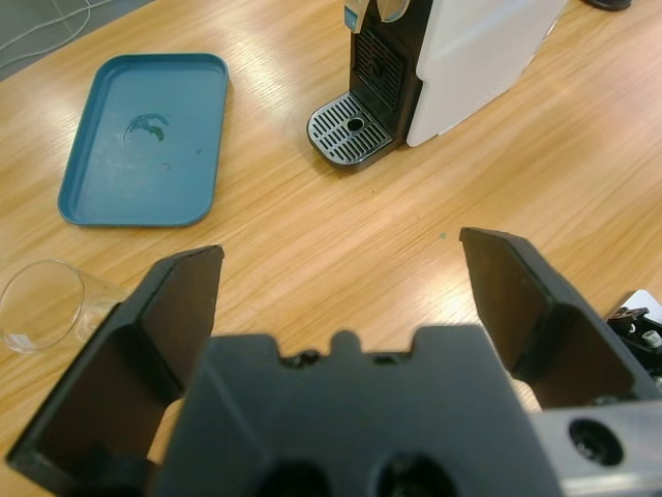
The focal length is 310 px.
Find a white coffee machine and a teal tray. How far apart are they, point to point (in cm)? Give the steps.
White coffee machine: at (465, 57), depth ≈ 27.1 cm
Teal tray: at (146, 140), depth ≈ 36.6 cm
Difference across the image ≈ 34.5 cm
Depth difference = 36.6 - 27.1 = 9.5 cm
Total distance = √(difference across the image² + depth difference²) = √(34.5² + 9.5²) = 35.8 cm
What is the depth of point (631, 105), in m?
0.391
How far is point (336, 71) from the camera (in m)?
0.399
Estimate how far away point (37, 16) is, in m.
1.442
